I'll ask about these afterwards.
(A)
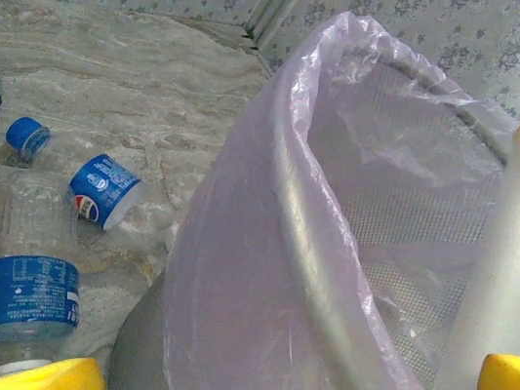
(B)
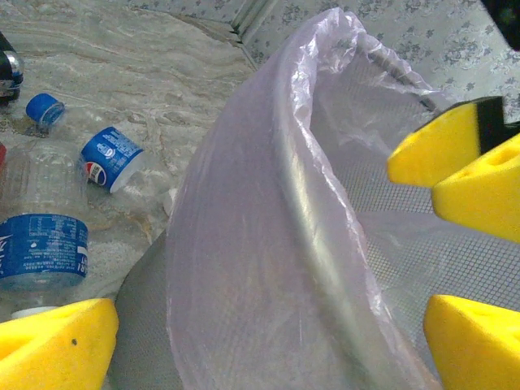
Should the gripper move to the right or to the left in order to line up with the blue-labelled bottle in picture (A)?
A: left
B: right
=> A
